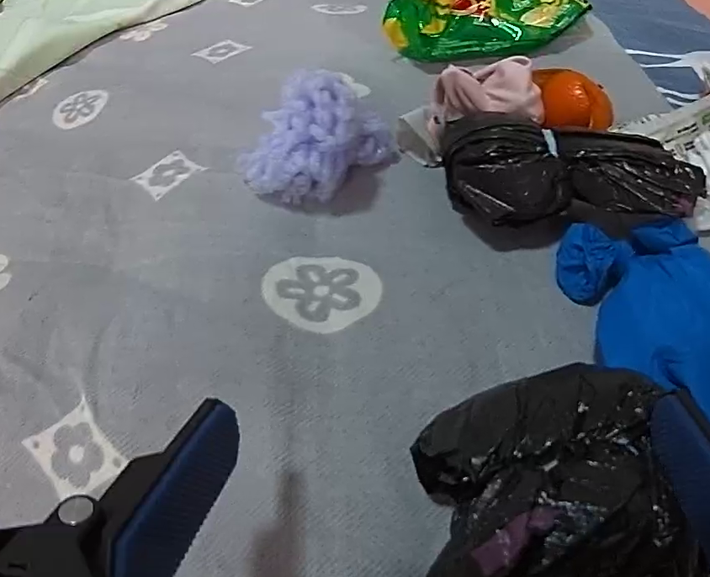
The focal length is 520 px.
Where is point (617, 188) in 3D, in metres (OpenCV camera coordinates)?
(0.107, -0.041, 0.191)

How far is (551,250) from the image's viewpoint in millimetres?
209

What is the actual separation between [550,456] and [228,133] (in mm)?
253

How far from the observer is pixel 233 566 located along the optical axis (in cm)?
13.4

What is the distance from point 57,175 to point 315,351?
212 mm

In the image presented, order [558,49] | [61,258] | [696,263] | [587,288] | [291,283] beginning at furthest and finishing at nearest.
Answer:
1. [558,49]
2. [61,258]
3. [291,283]
4. [587,288]
5. [696,263]

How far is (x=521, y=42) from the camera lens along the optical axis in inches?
12.95

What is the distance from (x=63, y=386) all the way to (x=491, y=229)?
0.626 ft

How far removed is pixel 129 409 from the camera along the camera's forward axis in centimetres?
16.9

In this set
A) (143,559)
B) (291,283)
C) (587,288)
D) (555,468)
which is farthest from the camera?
(291,283)

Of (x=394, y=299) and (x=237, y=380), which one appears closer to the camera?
(x=237, y=380)

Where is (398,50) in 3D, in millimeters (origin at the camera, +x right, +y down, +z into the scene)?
(26, -167, 337)

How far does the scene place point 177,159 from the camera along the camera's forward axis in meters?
0.274

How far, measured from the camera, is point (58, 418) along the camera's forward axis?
16.7cm

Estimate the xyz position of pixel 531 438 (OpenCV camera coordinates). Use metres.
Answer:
(0.038, 0.034, 0.106)

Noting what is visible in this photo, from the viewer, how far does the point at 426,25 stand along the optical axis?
0.310 metres

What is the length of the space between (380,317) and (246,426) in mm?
63

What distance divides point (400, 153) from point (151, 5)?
34.2 cm

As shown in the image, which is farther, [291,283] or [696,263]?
[291,283]

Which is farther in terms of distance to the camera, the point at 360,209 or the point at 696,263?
the point at 360,209

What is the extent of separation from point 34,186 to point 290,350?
0.210 m

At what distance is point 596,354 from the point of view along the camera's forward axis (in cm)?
16.0

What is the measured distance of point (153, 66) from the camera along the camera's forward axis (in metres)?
0.359
